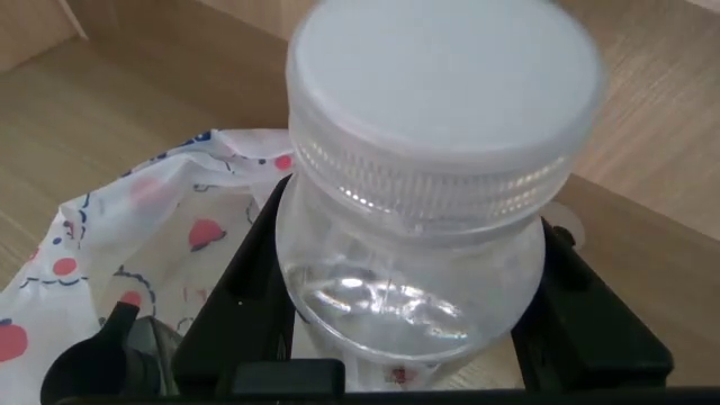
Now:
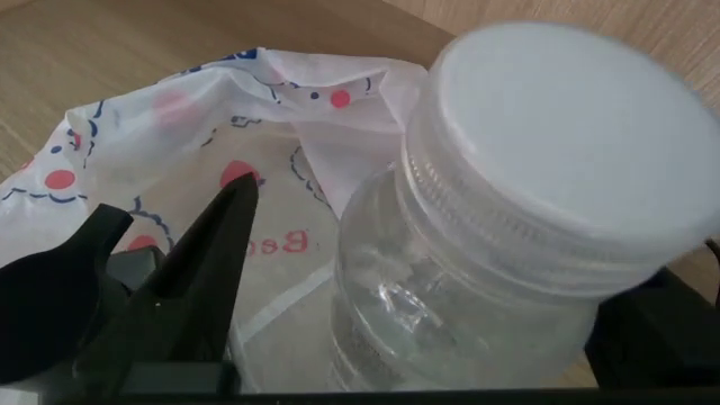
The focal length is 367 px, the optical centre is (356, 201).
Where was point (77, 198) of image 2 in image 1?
[80, 280]
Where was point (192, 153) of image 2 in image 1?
[165, 222]
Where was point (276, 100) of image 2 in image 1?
[230, 171]
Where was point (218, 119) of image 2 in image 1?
[184, 191]
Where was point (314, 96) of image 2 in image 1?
[261, 162]
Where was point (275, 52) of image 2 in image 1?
[225, 132]
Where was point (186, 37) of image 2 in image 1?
[144, 103]
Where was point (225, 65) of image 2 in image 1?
[186, 150]
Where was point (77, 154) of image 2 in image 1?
[73, 242]
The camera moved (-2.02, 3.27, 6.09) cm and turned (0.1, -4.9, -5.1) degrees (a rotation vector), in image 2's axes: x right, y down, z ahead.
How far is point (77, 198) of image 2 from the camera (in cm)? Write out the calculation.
Match in image 1: (80, 280)
Lens distortion: small
Without the rotation = (80, 280) rotated by (-0.1, 4.9, 5.1) degrees = (121, 254)
Disparity in y = 254 - 198 = 56 px
Pixels from centre = 254 - 201 = 53 px
Depth = (focal length * move down - pixels from centre * move ahead) / disparity = (367 * 3.27 - 53 * 6.09) / 56 = (1200.09 - 322.77) / 56 = 877.32 / 56 = 15.7 cm
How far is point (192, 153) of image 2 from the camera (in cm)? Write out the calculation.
Match in image 1: (165, 222)
Lens distortion: small
Without the rotation = (165, 222) rotated by (-0.1, 4.9, 5.1) degrees = (202, 207)
Disparity in y = 207 - 153 = 54 px
Pixels from centre = 207 - 201 = 6 px
Depth = (focal length * move down - pixels from centre * move ahead) / disparity = (367 * 3.27 - 6 * 6.09) / 54 = (1200.09 - 36.54) / 54 = 1163.55 / 54 = 21.5 cm
